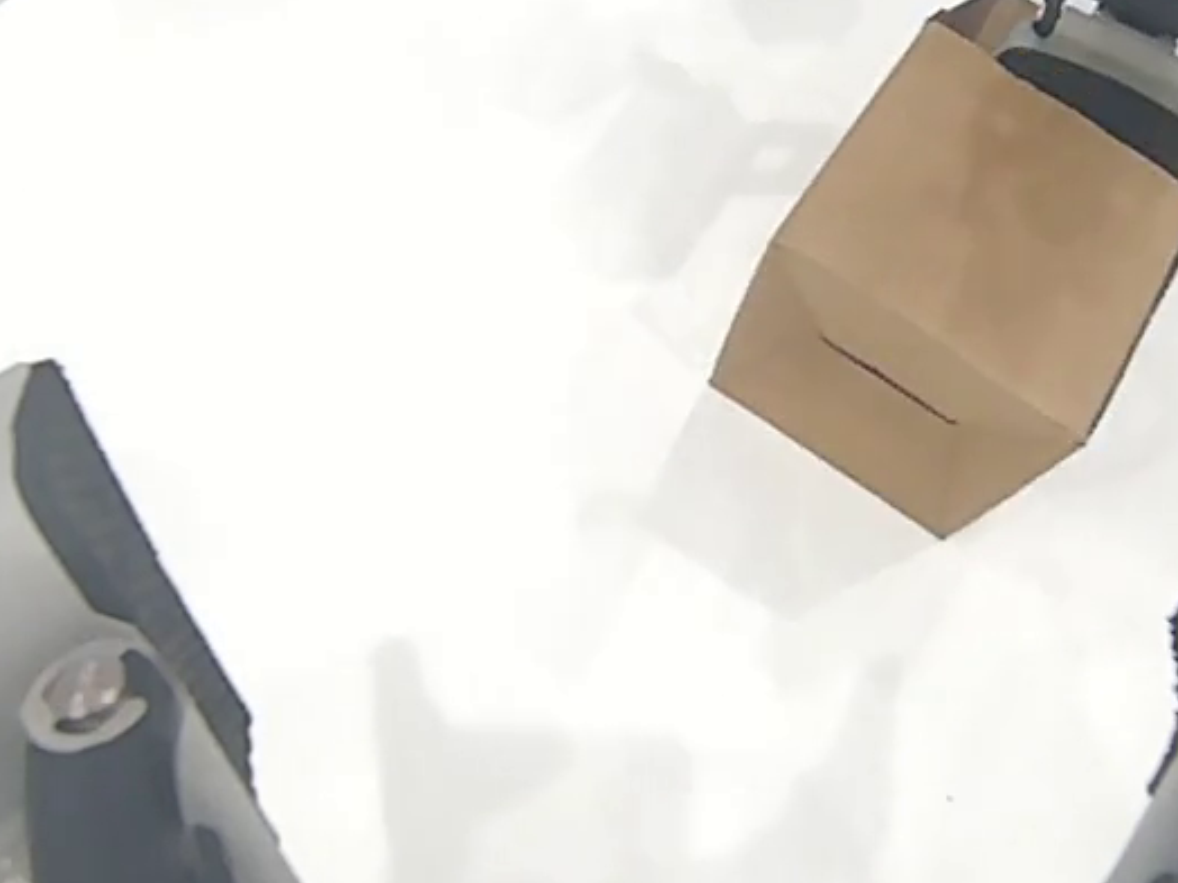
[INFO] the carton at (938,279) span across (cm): 8.1
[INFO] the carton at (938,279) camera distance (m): 0.238
